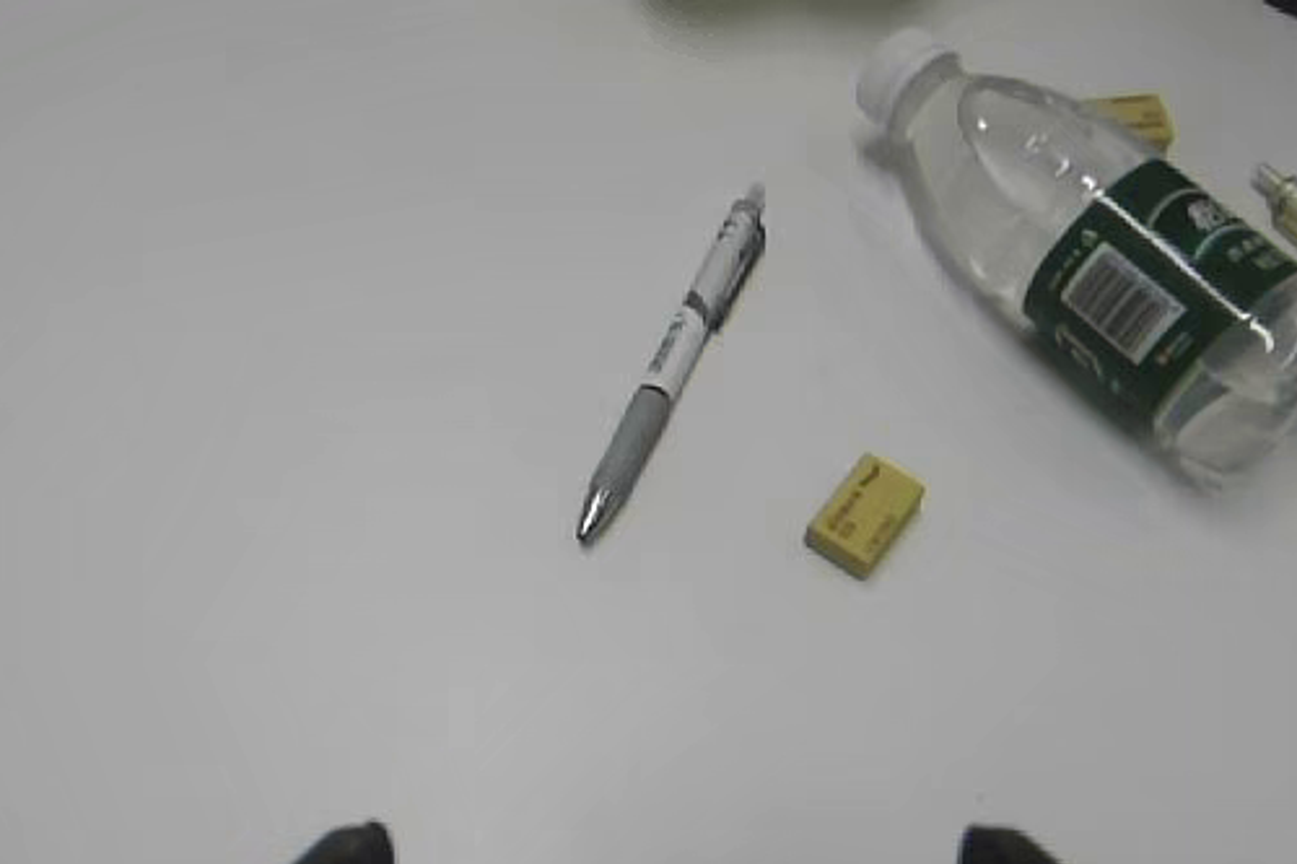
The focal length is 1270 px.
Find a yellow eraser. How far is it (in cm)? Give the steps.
Location: (875, 504)
Endpoints: (832, 559), (899, 467)
Size in the image = sqrt((899 - 832)**2 + (559 - 467)**2) = 114 px
Actual size ~ 3.5 cm
Distance = focal length * actual size / size in the image = 1270 * 3.5 / 114 = 39.0 cm
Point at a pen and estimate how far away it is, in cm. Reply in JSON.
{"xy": [740, 240], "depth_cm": 41.7}
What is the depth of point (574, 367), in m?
0.41
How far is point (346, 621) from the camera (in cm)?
36.3
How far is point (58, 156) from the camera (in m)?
0.45
